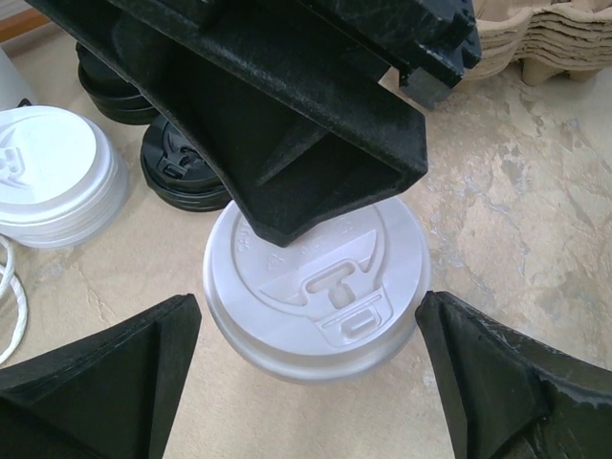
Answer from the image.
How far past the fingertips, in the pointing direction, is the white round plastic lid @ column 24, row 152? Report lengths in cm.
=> The axial distance from the jaws to the white round plastic lid @ column 24, row 152 is 12.9 centimetres.
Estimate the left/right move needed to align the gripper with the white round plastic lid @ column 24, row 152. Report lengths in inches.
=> To be in line with the white round plastic lid @ column 24, row 152, the fingertips should slide 7.4 inches to the left.
